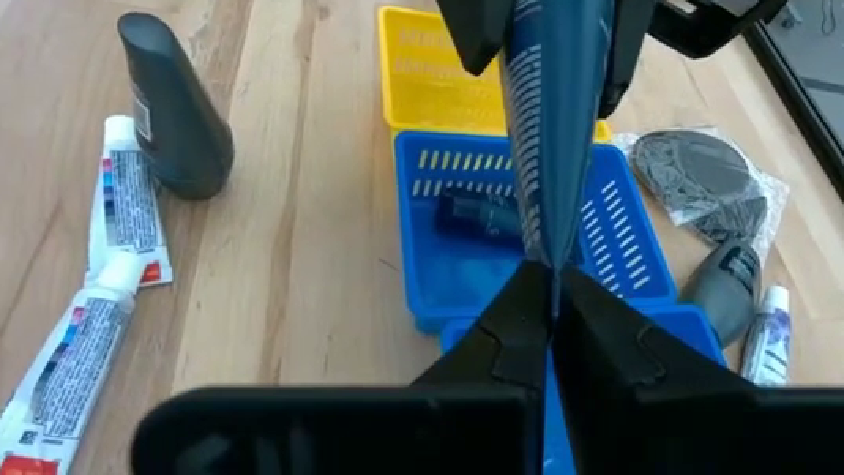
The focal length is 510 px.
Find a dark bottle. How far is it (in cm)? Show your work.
Position in the image: (183, 133)
Endpoints: (135, 119), (203, 89)
Span in pixels = sqrt((203 - 135)^2 + (119 - 89)^2) = 74 px
Real span ≈ 3.6 cm
Depth = focal length * real span / span in pixels = 510 * 3.6 / 74 = 24.8 cm
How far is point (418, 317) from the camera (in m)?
0.235
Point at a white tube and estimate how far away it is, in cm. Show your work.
Position in the image: (33, 437)
Endpoints: (37, 354), (103, 381)
Span in pixels = sqrt((103 - 37)^2 + (381 - 354)^2) = 71 px
Real span ≈ 2.9 cm
Depth = focal length * real span / span in pixels = 510 * 2.9 / 71 = 20.8 cm
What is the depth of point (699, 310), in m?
0.280
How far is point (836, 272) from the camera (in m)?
0.427
